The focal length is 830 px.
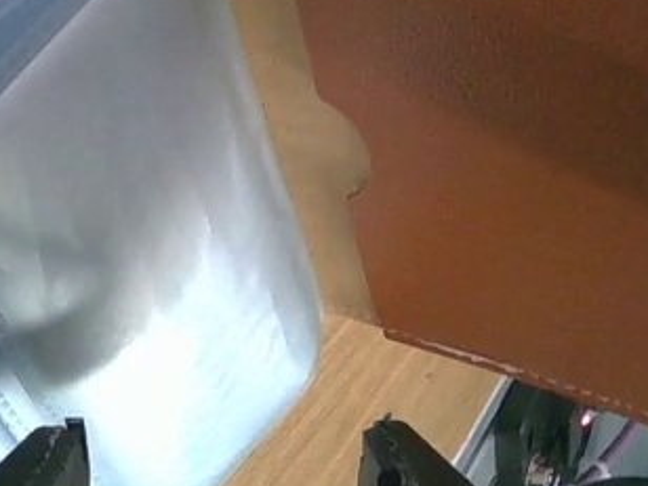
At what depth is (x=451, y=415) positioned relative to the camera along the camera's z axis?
280mm

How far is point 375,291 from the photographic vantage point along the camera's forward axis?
5.92 inches

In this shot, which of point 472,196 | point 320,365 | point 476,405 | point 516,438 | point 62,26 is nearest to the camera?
point 62,26

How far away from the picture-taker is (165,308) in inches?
4.38

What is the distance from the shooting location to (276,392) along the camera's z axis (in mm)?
144

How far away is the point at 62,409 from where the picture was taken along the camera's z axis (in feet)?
0.343

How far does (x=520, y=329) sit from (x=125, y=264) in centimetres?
6.8

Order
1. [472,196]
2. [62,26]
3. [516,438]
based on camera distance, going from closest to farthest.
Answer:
[62,26]
[472,196]
[516,438]

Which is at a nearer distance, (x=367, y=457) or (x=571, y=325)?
(x=367, y=457)

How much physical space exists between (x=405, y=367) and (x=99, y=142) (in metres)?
0.158

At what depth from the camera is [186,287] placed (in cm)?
11.4

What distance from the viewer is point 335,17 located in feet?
0.364

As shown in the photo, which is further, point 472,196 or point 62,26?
point 472,196

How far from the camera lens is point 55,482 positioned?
0.271 ft

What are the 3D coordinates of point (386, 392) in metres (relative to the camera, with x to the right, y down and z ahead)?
(0.016, 0.040, 0.231)

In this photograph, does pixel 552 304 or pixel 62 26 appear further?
pixel 552 304

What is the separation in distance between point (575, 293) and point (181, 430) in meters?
0.062

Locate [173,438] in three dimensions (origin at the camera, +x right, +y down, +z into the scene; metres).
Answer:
(-0.022, 0.029, 0.123)

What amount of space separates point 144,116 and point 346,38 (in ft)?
0.100

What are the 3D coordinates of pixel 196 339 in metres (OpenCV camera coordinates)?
(-0.019, 0.014, 0.119)

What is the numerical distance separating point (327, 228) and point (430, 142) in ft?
0.100

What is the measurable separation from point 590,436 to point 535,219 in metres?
0.330

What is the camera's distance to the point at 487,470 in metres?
0.327
